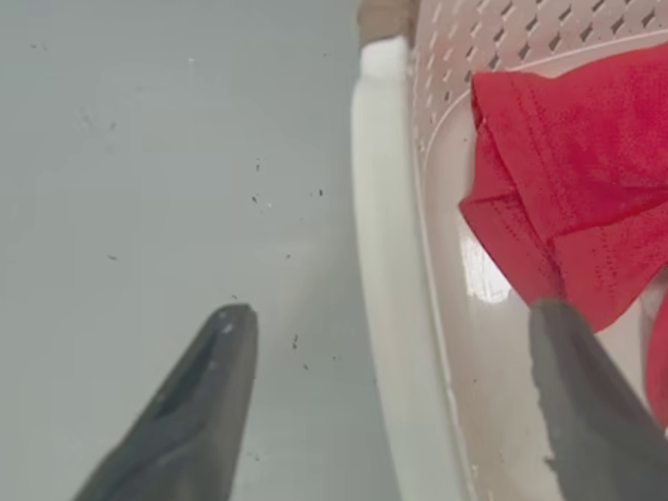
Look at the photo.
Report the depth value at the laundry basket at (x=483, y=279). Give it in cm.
Estimated at 29.1 cm.
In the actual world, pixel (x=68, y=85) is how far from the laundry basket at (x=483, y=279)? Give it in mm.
About 207 mm.
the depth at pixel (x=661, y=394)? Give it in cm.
It's roughly 26.7 cm from the lens.
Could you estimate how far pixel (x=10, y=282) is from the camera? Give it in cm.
32.9 cm or so.
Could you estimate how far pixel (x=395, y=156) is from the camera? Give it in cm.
14.7 cm.
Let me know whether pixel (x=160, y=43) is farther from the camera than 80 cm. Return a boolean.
False
